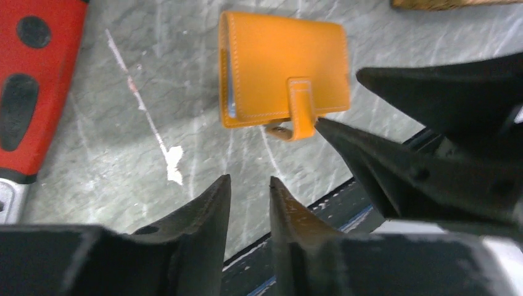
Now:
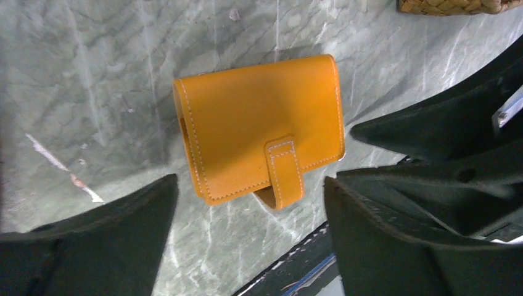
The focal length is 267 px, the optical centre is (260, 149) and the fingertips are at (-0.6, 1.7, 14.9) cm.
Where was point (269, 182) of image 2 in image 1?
[288, 113]
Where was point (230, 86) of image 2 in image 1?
[266, 24]
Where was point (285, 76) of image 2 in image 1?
[307, 30]
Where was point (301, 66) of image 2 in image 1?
[319, 26]
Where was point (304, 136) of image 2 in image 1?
[319, 82]
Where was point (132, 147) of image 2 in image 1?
[179, 65]
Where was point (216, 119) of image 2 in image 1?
[253, 47]
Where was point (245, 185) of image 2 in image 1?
[270, 111]
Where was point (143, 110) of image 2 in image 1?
[193, 35]
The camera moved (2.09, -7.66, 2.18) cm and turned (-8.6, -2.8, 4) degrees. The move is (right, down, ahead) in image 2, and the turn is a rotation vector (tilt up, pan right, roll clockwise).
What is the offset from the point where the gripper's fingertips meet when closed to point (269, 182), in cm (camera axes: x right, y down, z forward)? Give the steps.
In image 1: (288, 113)
Lens distortion: small
Without the rotation = (288, 113) rotated by (8.6, 2.8, -4) degrees = (298, 68)
Shift in y = 68 - 182 = -114 px
Pixels from centre = 68 - 149 = -81 px
Depth = (focal length * move down - pixels from centre * move ahead) / shift = (267 * (-7.66) - (-81) * 2.18) / (-114) = (-2045.22 - (-176.58)) / (-114) = -1868.64 / (-114) = 16.4 cm
Right of the camera = (x - centre x) * depth / focal length = (269 - 260) * 16.4 / 267 = 0.6 cm
Down from the camera = (y - centre y) * depth / focal length = (182 - 149) * 16.4 / 267 = 2.0 cm
From the fingertips = (right, down, depth) - fingertips = (0.6, 2.0, 16.4) - (-0.6, 1.7, 14.9) = (1.2, 0.3, 1.5) cm
Between the fingers? maybe
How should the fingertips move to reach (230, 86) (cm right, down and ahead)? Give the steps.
In image 1: (266, 24)
Lens distortion: small
Without the rotation = (266, 24) rotated by (8.6, 2.8, -4) degrees = (269, -30)
Shift in y = -30 - 86 = -116 px
Pixels from centre = -30 - 149 = -179 px
Depth = (focal length * move down - pixels from centre * move ahead) / shift = (267 * (-7.66) - (-179) * 2.18) / (-116) = (-2045.22 - (-390.22)) / (-116) = -1655 / (-116) = 14.3 cm
Right of the camera = (x - centre x) * depth / focal length = (230 - 260) * 14.3 / 267 = -1.6 cm
Down from the camera = (y - centre y) * depth / focal length = (86 - 149) * 14.3 / 267 = -3.4 cm
From the fingertips = (right, down, depth) - fingertips = (-1.6, -3.4, 14.3) - (-0.6, 1.7, 14.9) = (-1.0, -5.1, -0.6) cm
Between the fingers? no
